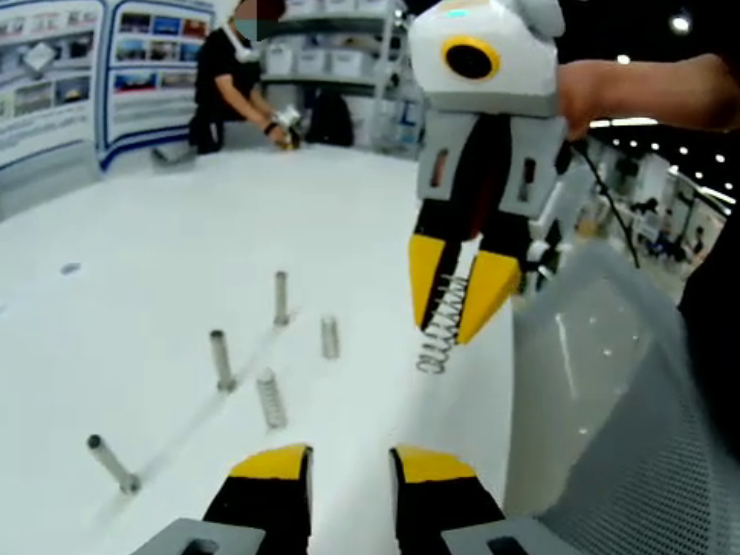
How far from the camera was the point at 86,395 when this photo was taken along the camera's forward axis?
18.5 cm

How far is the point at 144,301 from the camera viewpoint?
311 mm

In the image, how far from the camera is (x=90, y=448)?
10.8 centimetres

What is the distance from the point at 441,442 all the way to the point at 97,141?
239.8 cm

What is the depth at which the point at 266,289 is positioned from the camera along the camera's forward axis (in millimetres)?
380

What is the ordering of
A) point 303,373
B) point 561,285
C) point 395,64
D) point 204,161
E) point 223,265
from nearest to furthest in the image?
1. point 303,373
2. point 561,285
3. point 223,265
4. point 204,161
5. point 395,64

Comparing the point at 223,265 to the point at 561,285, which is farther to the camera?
the point at 223,265

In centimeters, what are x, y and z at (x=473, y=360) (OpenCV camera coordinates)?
(11.2, 8.7, 32.8)

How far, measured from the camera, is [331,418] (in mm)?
238

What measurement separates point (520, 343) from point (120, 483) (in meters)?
0.440

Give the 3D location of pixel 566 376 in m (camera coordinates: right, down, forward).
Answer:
(0.207, 0.099, 0.283)

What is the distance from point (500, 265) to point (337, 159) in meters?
1.302

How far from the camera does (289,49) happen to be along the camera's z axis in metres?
2.182

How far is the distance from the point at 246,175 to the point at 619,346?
38.23 inches

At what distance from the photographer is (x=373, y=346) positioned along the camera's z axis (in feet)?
1.063

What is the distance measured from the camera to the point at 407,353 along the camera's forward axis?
322 mm

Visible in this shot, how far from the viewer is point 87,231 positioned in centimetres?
44.4

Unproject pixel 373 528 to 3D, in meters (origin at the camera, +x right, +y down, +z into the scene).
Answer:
(0.006, 0.158, 0.162)

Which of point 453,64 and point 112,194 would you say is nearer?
point 453,64

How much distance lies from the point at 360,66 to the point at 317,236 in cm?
225.6

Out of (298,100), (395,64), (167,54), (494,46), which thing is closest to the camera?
(494,46)

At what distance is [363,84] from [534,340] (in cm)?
231.6

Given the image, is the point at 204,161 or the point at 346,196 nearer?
the point at 346,196
